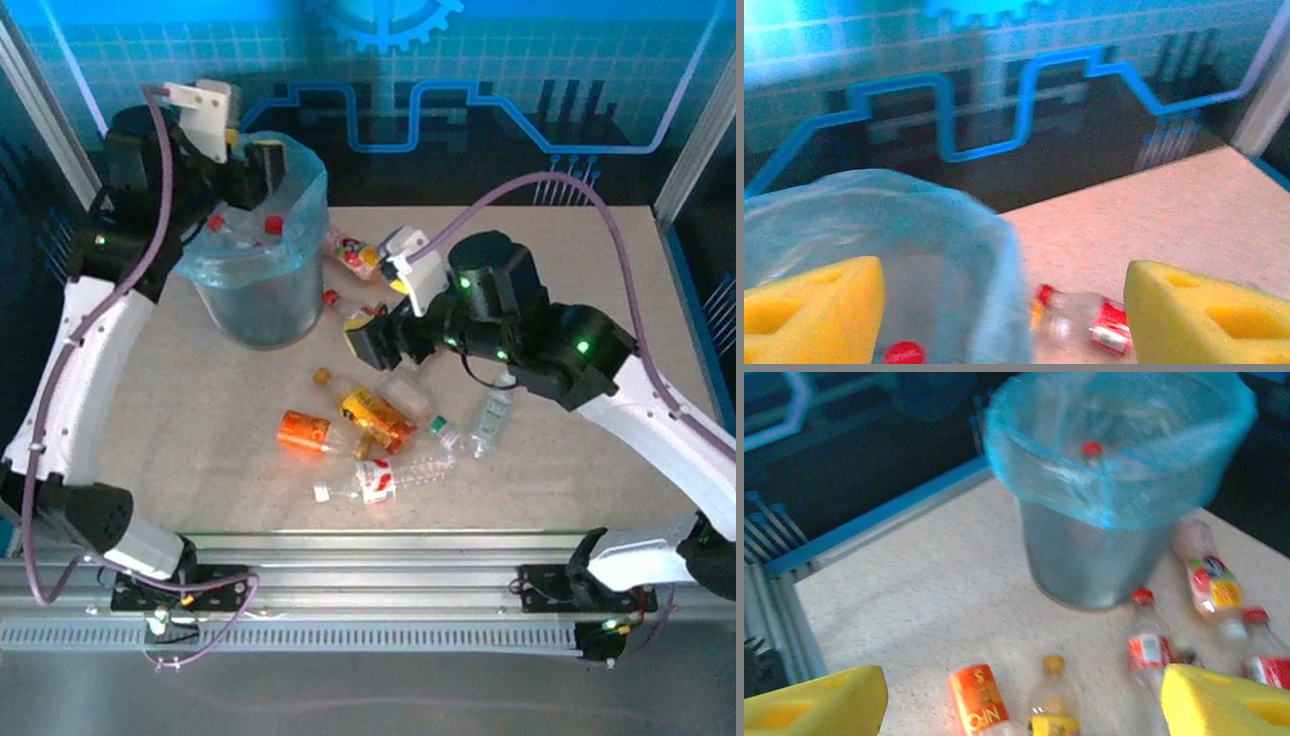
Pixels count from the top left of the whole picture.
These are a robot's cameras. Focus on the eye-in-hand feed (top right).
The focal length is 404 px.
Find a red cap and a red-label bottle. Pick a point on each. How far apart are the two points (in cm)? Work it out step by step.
Red cap: pixel (905, 361), depth ≈ 28.4 cm
Red-label bottle: pixel (1085, 320), depth ≈ 50.9 cm
Offset across the image ≈ 19.3 cm
Depth offset = 50.9 - 28.4 = 22.5 cm
Total distance = √(offset across the image² + depth offset²) = √(19.3² + 22.5²) = 29.6 cm
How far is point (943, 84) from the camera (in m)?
0.49
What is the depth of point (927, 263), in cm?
32.7
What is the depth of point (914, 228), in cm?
33.0
